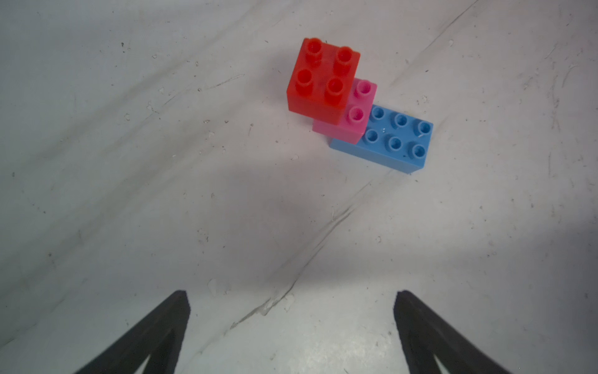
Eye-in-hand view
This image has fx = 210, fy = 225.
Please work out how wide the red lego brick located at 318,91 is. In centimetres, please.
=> That'd be about 3.1 centimetres.
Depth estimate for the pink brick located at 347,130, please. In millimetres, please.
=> Looks like 126 millimetres.
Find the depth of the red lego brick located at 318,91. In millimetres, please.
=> It's 109 millimetres away.
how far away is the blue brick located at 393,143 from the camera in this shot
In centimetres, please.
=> Its depth is about 14.3 centimetres.
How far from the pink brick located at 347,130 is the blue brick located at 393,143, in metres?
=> Roughly 0.040 metres in a straight line.
